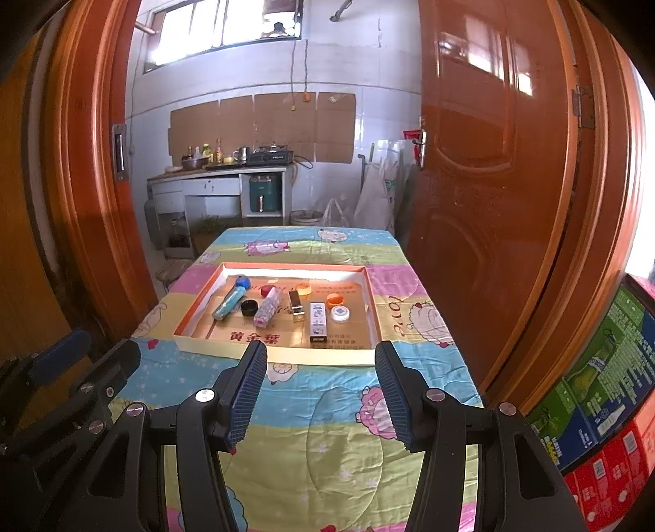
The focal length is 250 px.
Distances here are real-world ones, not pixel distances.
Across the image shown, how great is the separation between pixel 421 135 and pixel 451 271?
635 millimetres

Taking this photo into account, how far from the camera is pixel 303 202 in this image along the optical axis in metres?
2.231

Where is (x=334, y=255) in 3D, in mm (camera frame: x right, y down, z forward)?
(28, -59, 619)

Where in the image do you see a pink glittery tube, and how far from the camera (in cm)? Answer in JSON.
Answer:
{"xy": [267, 313], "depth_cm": 38.5}

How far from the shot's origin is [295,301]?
1.352ft

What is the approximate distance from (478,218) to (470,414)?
0.741 meters

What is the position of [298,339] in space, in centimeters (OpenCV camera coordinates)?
(-3.7, 8.9, 36.7)

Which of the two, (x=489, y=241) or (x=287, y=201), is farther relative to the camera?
(x=287, y=201)

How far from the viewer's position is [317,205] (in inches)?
88.22

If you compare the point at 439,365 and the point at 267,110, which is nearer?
the point at 439,365

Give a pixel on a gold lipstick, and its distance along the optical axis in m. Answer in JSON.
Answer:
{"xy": [297, 308], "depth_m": 0.398}

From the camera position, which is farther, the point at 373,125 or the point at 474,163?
the point at 373,125

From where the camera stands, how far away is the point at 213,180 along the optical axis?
1.648 m

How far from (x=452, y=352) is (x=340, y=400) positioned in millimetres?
195

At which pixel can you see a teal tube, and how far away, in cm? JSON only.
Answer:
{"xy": [229, 304], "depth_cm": 40.9}

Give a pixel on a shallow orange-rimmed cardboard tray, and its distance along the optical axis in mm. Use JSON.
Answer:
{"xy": [197, 311], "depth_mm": 391}

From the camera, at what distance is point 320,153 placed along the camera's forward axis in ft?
6.675

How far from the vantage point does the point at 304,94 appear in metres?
1.758

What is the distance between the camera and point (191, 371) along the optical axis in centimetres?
30.0

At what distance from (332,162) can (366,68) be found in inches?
38.48

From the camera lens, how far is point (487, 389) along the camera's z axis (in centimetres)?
60.2

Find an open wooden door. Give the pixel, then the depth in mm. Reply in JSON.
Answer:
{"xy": [491, 184], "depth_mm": 551}

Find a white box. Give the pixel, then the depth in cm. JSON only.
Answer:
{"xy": [317, 319], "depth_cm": 38.6}
